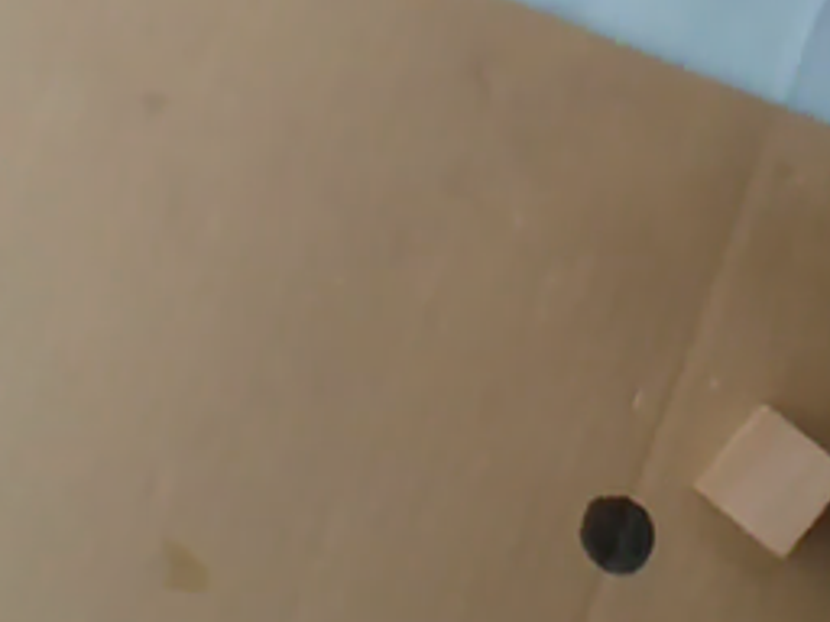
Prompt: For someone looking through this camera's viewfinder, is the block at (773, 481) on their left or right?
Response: Right

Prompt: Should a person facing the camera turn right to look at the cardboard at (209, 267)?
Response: Yes

